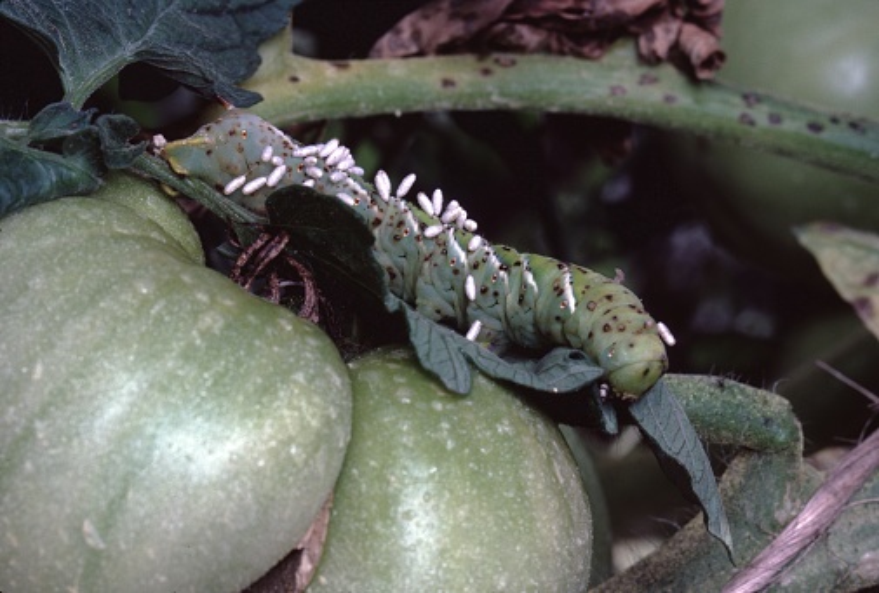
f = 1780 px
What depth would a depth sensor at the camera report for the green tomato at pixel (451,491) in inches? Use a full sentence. The green tomato at pixel (451,491) has a depth from the camera of 9.7 inches.
